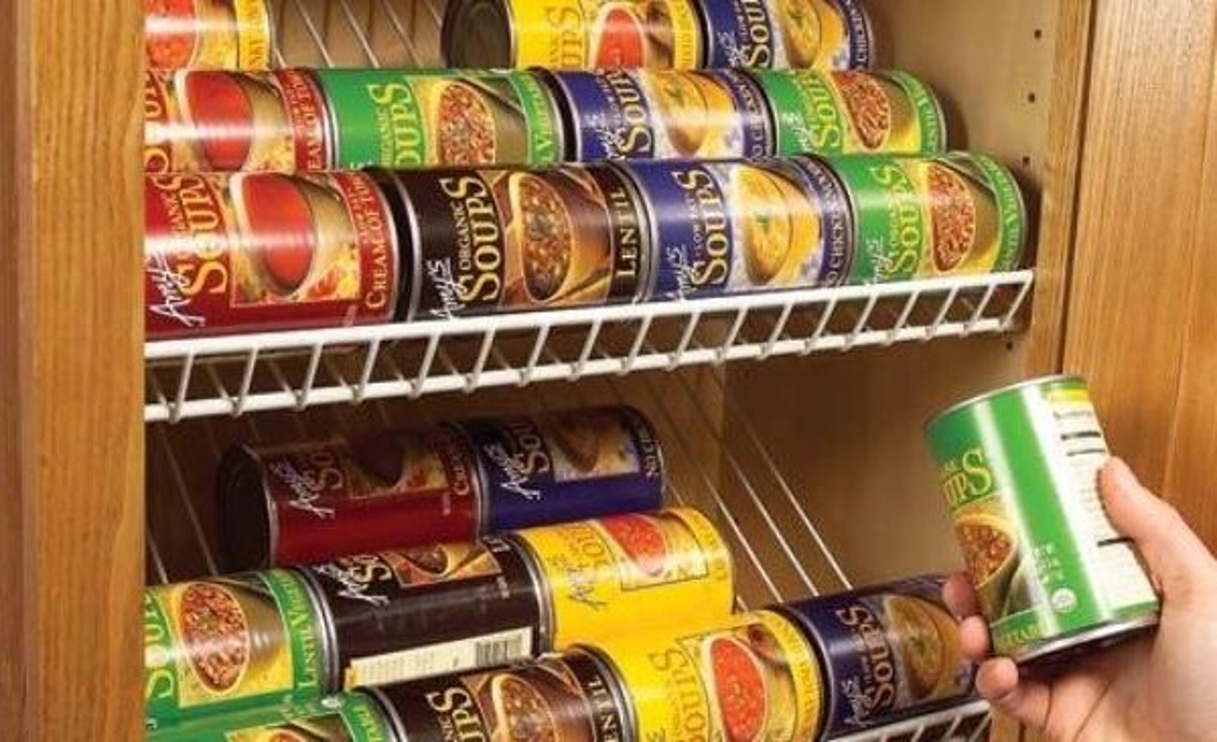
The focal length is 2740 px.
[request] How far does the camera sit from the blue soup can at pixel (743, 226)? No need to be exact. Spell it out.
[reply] one hundred twenty-one centimetres
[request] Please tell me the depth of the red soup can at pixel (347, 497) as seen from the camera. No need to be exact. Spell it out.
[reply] one hundred twenty-seven centimetres
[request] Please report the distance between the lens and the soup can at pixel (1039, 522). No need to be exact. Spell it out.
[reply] one hundred thirteen centimetres
